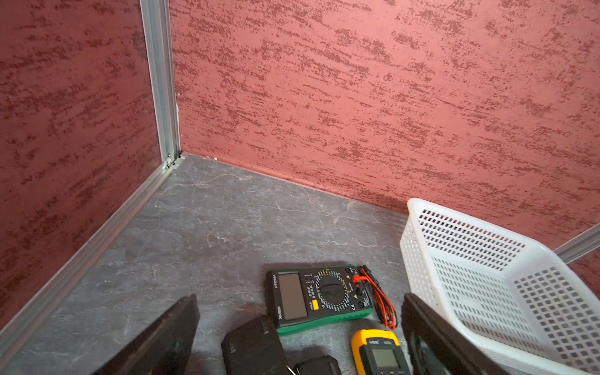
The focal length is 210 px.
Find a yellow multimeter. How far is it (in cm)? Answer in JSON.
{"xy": [378, 353], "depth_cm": 28.6}
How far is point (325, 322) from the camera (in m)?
0.315
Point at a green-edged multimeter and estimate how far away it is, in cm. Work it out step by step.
Location: (313, 297)
Edge pixels: (266, 304), (355, 286)
Apparent size = sqrt((355 - 266)^2 + (304 - 286)^2) = 91 px
Real size: about 15.0 cm
Depth = focal length * real size / apparent size = 210 * 15.0 / 91 = 34.6 cm
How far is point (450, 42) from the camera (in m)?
0.377
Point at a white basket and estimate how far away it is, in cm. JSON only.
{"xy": [492, 280], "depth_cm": 49.4}
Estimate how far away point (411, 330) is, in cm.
8.7
